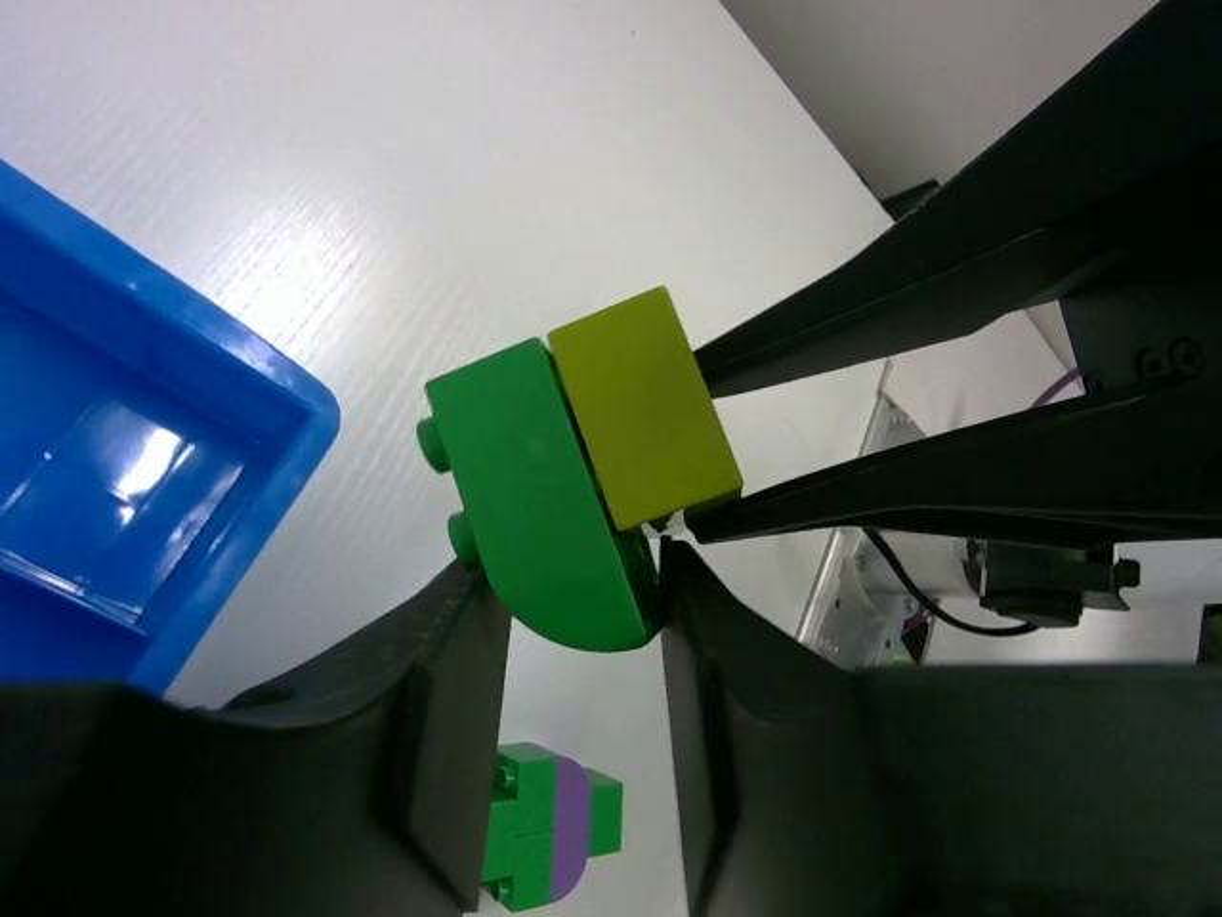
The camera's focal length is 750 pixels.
Q1. If you pan a magnifier downward starting at the photo's top edge, which of the green lego @ 575,577 or the yellow-green brick @ 625,362 does it pass over first?
A1. the yellow-green brick

Q2. If the photo is rotated 90 degrees clockwise, which ends up farther left: the yellow-green brick @ 625,362 or the green lego @ 575,577?
A2. the green lego

